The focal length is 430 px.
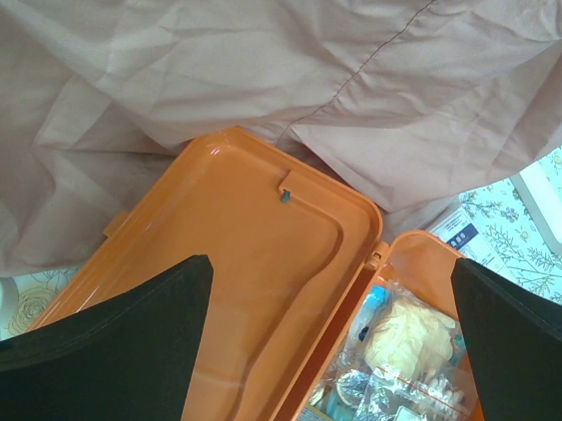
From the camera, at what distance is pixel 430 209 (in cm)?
41.2

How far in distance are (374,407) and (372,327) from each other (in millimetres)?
68

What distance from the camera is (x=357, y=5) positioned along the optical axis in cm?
18.8

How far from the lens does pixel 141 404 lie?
0.331 feet

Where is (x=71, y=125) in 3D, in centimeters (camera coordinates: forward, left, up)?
(33.8, 15.2, 6.3)

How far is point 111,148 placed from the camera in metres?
0.377

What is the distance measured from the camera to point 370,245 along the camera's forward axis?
0.294 metres

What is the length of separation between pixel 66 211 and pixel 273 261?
16.5 centimetres

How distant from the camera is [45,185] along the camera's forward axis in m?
0.347

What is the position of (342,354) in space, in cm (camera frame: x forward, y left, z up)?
(35.7, -5.3, -12.1)

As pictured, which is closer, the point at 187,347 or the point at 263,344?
the point at 187,347

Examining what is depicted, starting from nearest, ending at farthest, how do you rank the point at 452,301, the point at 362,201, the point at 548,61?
the point at 548,61
the point at 362,201
the point at 452,301

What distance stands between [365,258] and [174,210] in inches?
5.67

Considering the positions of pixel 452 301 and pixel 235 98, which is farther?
pixel 452 301

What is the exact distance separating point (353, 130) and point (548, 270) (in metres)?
0.289

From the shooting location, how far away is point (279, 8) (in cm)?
20.3

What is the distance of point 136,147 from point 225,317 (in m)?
0.180

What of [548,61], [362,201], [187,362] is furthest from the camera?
[362,201]

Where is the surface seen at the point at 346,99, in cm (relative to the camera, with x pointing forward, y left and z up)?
(26.3, -4.1, 6.9)

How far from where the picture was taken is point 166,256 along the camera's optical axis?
315 mm

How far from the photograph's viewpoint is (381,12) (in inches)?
7.52

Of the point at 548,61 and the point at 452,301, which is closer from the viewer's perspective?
the point at 548,61

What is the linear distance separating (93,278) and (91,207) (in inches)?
3.28
